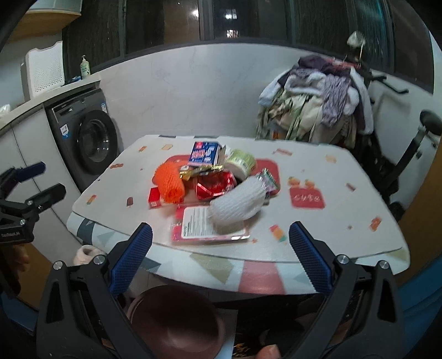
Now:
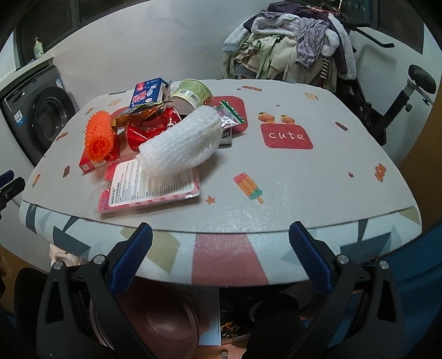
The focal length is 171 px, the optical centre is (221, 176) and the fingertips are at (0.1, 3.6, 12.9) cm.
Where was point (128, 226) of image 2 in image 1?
[196, 252]
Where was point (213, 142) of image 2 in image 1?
[259, 204]
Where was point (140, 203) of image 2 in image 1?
[208, 239]
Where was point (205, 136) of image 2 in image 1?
[255, 200]
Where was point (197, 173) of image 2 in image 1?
[247, 223]
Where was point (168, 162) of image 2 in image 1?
[232, 215]
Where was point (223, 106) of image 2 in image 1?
[265, 174]
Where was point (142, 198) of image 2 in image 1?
[209, 235]
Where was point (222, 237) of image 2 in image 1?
[260, 264]
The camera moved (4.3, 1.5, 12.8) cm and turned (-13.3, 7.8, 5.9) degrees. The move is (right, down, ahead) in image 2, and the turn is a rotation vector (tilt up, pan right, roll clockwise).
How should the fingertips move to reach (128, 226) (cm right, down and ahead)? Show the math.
Same point in image 1: (196, 252)
Lens distortion: too large to triangulate
Estimated depth: about 19.5 cm
Right of the camera: about -12.2 cm
Down from the camera: about 6.6 cm
Offset = (right, down, depth) - fingertips = (-12.2, 6.6, 19.5) - (0.1, 3.6, 12.9) = (-12.3, 3.0, 6.6) cm
If I closed now, would that point be between the fingertips? no
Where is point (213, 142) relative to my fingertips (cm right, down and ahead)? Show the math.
Same point in image 1: (259, 204)
Lens distortion: too large to triangulate
Estimated depth: about 22.8 cm
Right of the camera: about -1.0 cm
Down from the camera: about -4.7 cm
Offset = (right, down, depth) - fingertips = (-1.0, -4.7, 22.8) - (0.1, 3.6, 12.9) = (-1.1, -8.3, 9.9) cm
If I closed now, would that point be between the fingertips? no
